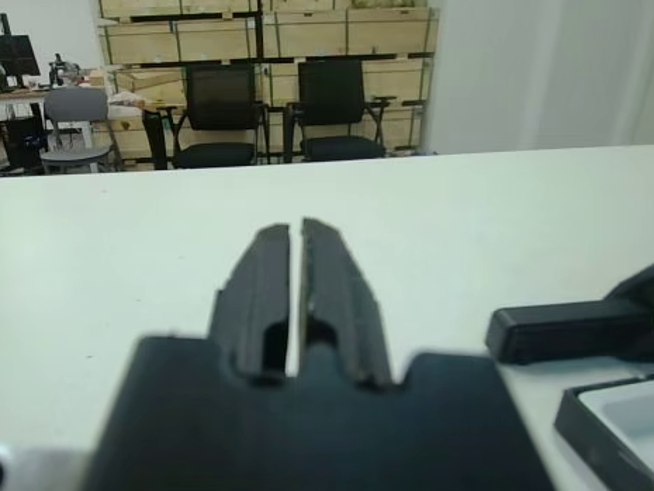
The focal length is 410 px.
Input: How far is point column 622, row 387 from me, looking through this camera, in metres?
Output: 0.186
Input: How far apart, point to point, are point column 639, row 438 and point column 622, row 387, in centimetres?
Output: 2.1
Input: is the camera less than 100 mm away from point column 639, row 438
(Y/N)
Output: N
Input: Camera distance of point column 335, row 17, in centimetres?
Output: 270.7
